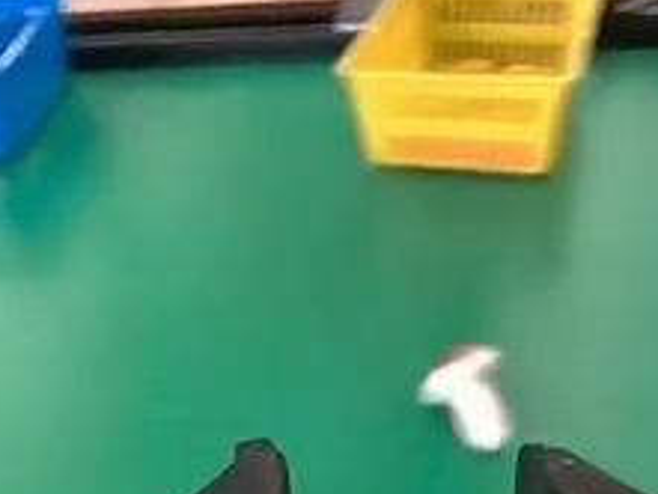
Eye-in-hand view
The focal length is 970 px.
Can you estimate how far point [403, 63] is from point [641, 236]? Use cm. 18.5 cm
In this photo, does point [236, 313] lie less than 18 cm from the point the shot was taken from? no
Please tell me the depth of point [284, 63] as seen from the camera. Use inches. 25.2 in
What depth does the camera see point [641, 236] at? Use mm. 436 mm
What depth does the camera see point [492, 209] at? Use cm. 46.6 cm
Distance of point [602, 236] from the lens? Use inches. 17.2 in
